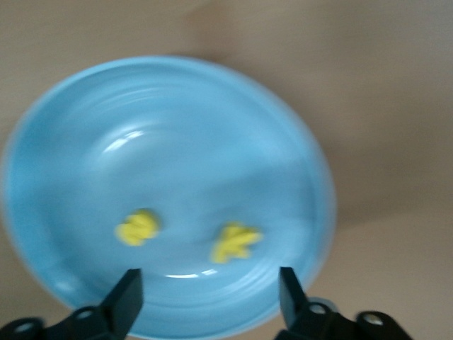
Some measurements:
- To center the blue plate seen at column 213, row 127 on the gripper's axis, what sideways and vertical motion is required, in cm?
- Right by 0.1 cm, then up by 8.9 cm.
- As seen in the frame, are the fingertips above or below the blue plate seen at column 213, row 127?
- Below.
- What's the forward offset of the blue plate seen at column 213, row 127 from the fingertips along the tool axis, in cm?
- Around 0.8 cm.
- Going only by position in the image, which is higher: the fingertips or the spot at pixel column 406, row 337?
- The fingertips.
